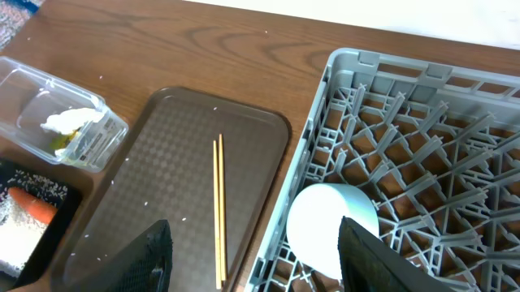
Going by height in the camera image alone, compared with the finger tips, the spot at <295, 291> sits lower.
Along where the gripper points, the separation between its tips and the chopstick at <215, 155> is 351 millimeters.
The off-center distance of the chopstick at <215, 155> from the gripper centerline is 77 millimeters to the left.
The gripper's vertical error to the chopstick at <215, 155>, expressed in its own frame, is 143 millimeters down.
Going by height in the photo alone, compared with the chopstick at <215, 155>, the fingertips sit lower.
